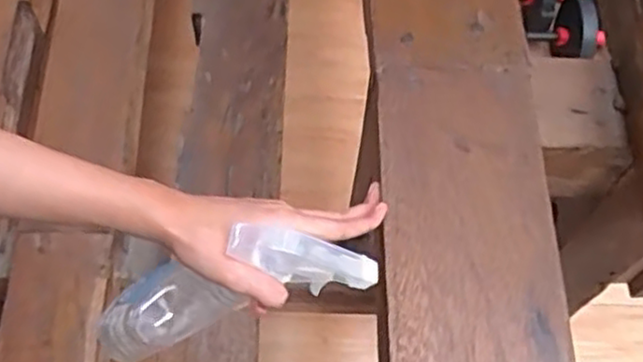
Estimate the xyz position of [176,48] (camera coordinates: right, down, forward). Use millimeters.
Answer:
(-340, -310, 1691)

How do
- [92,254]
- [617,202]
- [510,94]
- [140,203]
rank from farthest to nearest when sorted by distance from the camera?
[92,254], [617,202], [510,94], [140,203]

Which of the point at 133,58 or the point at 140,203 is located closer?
the point at 140,203

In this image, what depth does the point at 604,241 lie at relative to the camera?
72.1 centimetres

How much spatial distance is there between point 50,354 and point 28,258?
0.116 m

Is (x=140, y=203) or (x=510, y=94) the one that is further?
(x=510, y=94)

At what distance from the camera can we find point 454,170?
0.500 meters

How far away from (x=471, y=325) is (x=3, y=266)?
2.131 feet

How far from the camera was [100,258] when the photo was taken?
32.54 inches

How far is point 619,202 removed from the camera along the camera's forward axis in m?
0.684

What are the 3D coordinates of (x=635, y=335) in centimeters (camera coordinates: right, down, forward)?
(62.8, 30.9, 143.2)

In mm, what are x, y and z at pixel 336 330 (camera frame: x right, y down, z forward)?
(31, 299, 1437)

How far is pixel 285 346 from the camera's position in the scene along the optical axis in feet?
4.723

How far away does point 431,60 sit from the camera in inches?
21.19

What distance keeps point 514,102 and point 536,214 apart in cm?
8.5

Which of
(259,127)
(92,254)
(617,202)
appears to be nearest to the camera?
(617,202)

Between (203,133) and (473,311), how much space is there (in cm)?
52.9

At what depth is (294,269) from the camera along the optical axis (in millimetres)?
428

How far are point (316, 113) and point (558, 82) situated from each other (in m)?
1.130

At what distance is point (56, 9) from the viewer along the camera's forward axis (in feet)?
3.221

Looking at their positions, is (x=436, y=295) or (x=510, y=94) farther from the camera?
(x=510, y=94)

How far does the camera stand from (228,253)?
41.9 centimetres

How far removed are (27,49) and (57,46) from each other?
0.056 m
